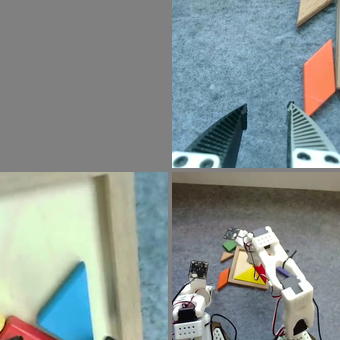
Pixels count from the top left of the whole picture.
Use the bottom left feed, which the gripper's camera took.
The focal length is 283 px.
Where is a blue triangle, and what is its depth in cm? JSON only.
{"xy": [70, 312], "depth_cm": 12.7}
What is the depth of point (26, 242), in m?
0.121
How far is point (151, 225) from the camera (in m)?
0.121
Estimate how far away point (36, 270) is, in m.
0.125
